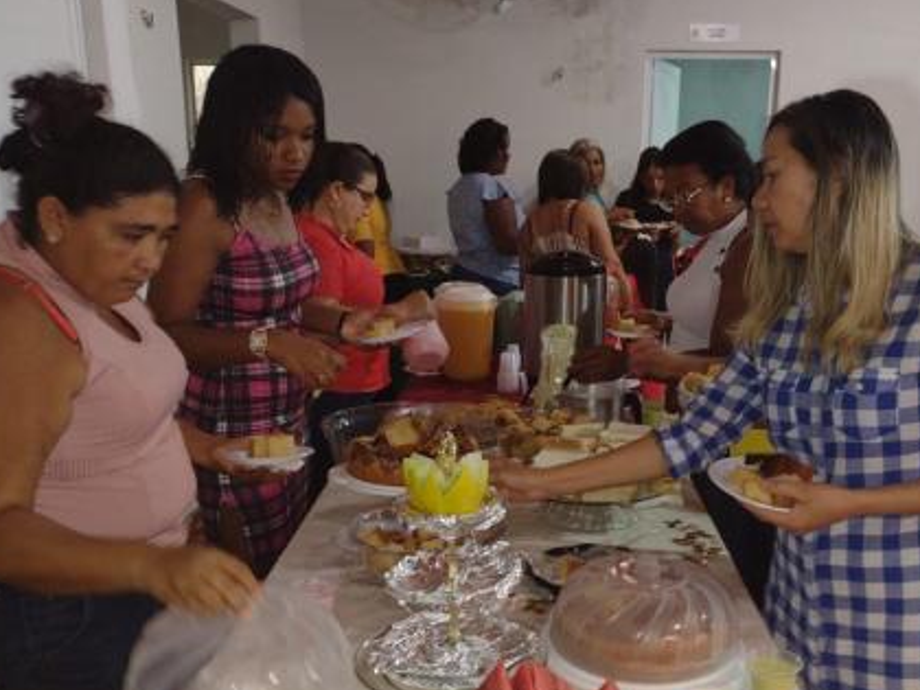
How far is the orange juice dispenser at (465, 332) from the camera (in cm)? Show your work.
Endpoints: (465, 281), (465, 382)
Actual size: about 29.7 cm
Size in the image = 382 - 281 = 101 px
Focal length: about 940 px
Depth = focal length * actual size / size in the image = 940 * 29.7 / 101 = 276.4 cm
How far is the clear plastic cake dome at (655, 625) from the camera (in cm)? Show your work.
Endpoints: (548, 622), (737, 622)
Actual size: about 23.2 cm
Size in the image = 737 - 548 = 189 px
Depth = focal length * actual size / size in the image = 940 * 23.2 / 189 = 115.4 cm
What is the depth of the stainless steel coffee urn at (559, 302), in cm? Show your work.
Endpoints: (538, 255), (535, 379)
Actual size: about 35.5 cm
Size in the image = sqrt((538 - 535)^2 + (379 - 255)^2) = 124 px
Depth = focal length * actual size / size in the image = 940 * 35.5 / 124 = 269.1 cm
